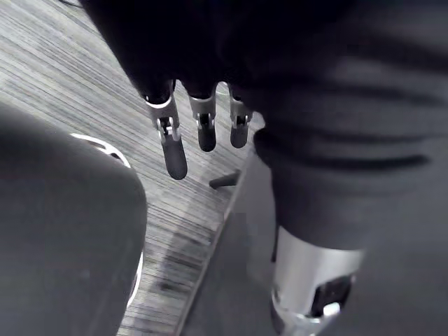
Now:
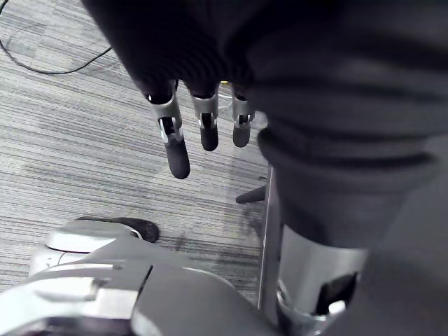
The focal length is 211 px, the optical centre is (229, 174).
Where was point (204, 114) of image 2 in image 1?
on the gripper
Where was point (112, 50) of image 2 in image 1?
hidden
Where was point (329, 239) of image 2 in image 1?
on the gripper
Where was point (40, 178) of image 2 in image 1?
[20, 99]
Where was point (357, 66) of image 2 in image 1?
on the gripper
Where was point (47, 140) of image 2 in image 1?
[39, 65]
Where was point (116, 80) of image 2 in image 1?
hidden
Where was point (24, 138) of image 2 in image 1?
[16, 56]
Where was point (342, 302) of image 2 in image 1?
on the gripper
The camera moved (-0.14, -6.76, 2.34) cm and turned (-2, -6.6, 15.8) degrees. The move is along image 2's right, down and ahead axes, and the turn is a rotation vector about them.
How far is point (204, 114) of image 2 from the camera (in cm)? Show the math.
Same point in image 1: it moves with the camera, so can't triangulate
Estimated depth ≈ 16.5 cm
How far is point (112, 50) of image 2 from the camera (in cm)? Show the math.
Same point in image 1: hidden, so can't triangulate
Estimated depth ≈ 58.1 cm
